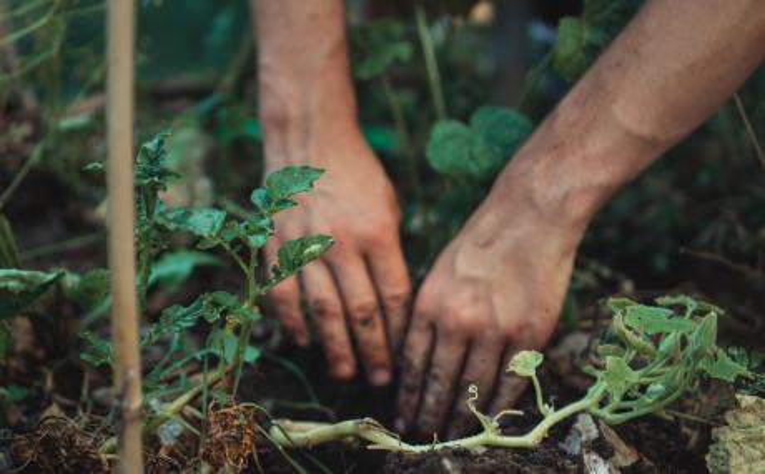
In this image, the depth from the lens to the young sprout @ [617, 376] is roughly 903 millimeters.
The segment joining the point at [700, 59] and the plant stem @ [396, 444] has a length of 329 millimeters.
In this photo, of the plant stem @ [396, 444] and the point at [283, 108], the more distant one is the point at [283, 108].
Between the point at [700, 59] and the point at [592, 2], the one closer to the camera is the point at [700, 59].
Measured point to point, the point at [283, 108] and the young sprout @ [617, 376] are 385 millimeters apart.
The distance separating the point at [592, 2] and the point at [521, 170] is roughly 187 millimeters.
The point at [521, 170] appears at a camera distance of 1060 millimeters.
